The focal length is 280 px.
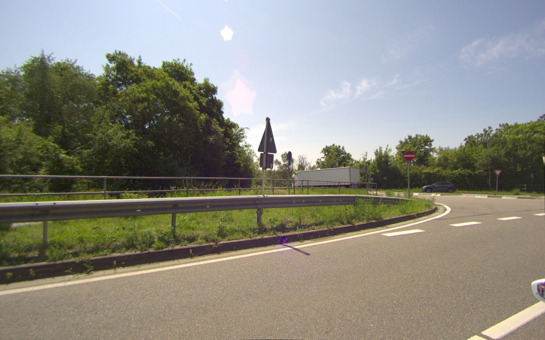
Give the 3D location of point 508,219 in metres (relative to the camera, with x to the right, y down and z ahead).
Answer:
(7.90, 1.55, 9.44)

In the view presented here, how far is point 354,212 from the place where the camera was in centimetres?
845

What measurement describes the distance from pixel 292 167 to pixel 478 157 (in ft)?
144

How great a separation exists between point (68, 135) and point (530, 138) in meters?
57.7

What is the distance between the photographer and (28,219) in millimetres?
4319

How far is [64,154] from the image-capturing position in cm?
1513

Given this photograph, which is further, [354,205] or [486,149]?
[486,149]

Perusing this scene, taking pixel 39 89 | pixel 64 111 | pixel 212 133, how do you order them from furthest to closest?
pixel 212 133 > pixel 39 89 > pixel 64 111

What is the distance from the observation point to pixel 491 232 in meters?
7.18

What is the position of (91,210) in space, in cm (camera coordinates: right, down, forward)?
(-313, 62, 477)

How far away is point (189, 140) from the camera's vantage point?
2455 centimetres

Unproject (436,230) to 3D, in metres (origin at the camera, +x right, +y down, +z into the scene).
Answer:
(4.22, 1.46, 7.30)

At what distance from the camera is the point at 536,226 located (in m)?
8.15

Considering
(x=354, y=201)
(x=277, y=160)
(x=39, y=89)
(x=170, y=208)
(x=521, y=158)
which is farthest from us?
(x=277, y=160)

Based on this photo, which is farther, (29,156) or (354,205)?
(29,156)

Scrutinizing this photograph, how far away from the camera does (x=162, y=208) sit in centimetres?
541

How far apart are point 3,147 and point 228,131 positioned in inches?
715

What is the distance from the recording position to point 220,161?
2470cm

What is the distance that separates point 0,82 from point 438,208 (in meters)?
28.8

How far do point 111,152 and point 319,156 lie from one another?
2033 inches

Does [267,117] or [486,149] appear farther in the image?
[486,149]

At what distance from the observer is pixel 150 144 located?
68.6 ft

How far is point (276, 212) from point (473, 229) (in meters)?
5.31
